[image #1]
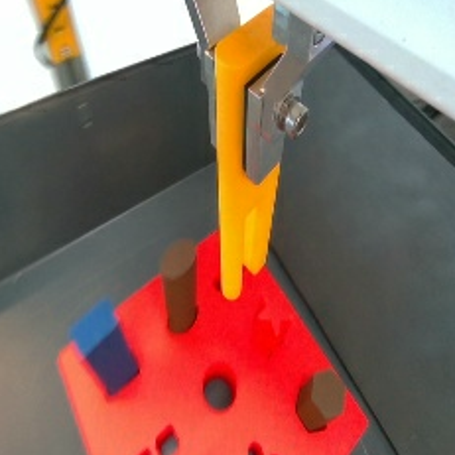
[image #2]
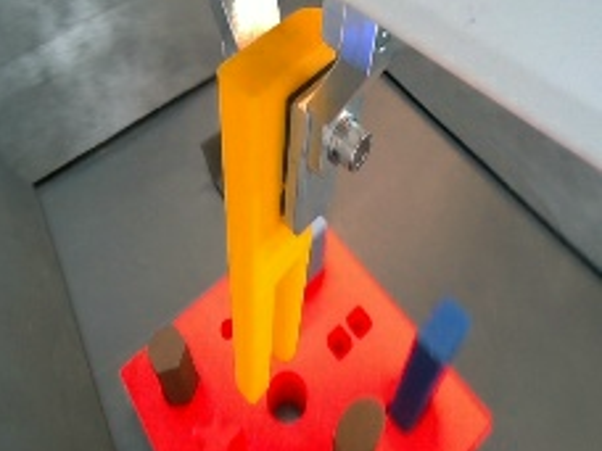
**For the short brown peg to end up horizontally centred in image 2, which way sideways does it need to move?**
right

